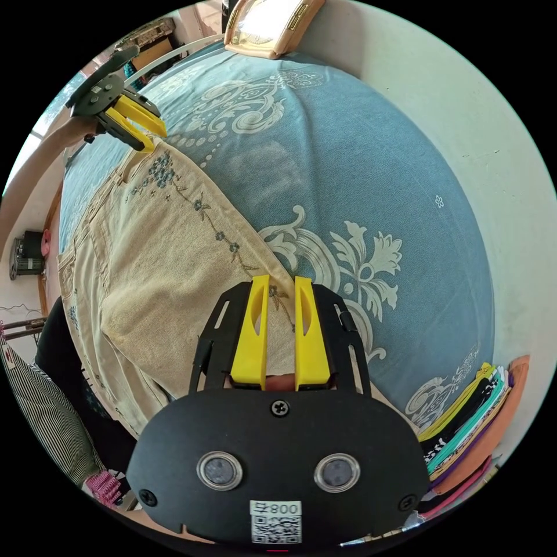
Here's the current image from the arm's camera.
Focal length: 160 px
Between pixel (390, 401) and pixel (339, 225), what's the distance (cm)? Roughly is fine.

28 cm

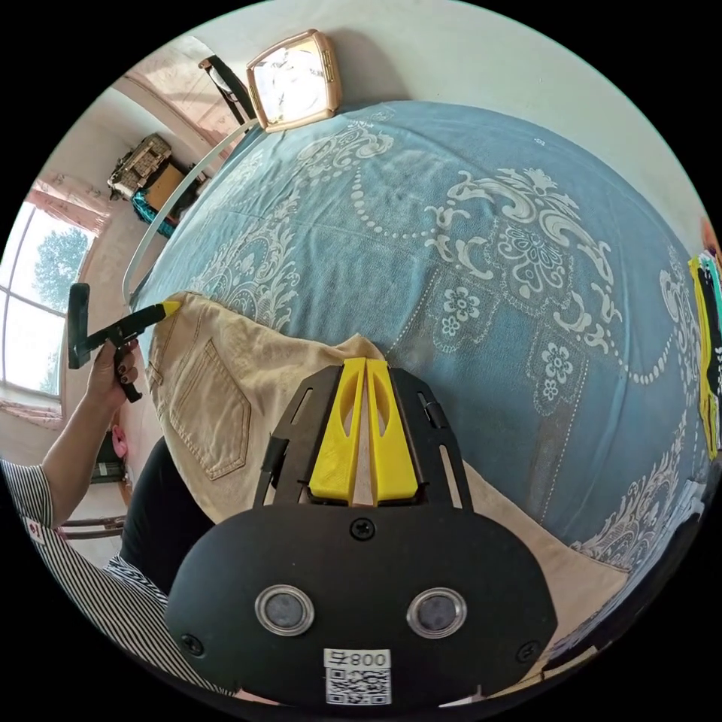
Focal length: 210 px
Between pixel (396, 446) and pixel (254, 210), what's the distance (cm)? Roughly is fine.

45 cm

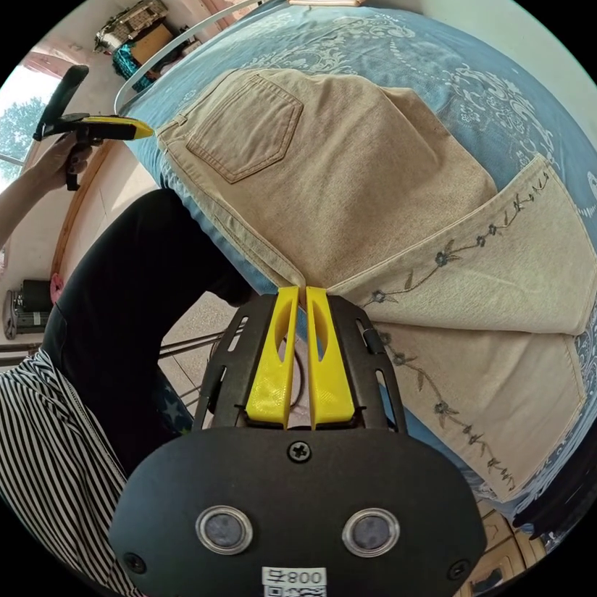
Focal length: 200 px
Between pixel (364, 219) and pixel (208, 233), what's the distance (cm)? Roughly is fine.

19 cm

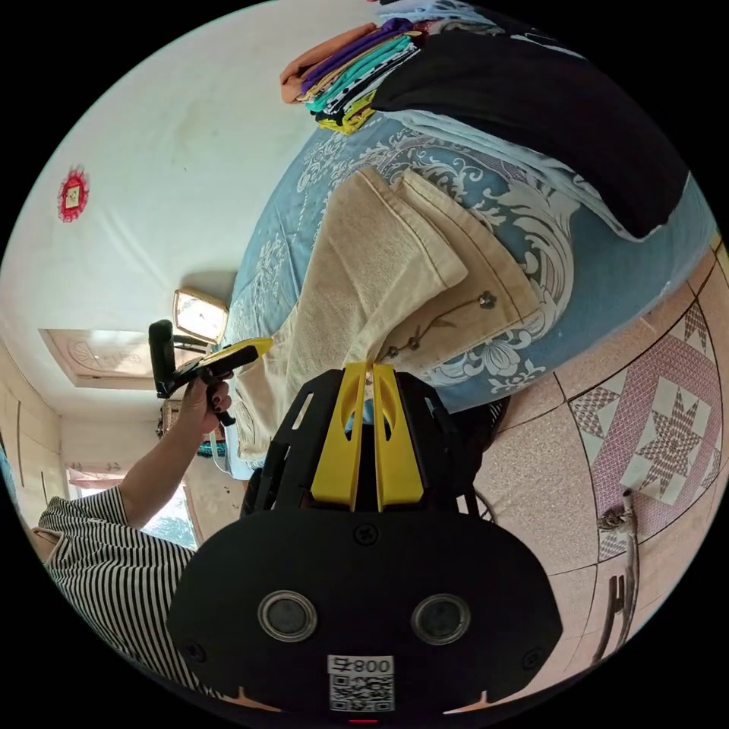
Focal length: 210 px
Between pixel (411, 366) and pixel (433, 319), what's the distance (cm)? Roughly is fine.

5 cm

